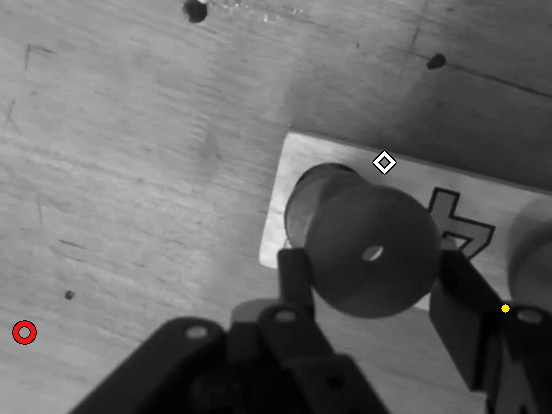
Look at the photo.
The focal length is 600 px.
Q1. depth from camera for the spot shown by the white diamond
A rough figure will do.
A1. Its depth is about 22 cm.

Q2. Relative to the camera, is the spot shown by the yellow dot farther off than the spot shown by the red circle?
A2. nope

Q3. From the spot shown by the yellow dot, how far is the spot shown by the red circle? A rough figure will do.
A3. It comes to 22 cm.

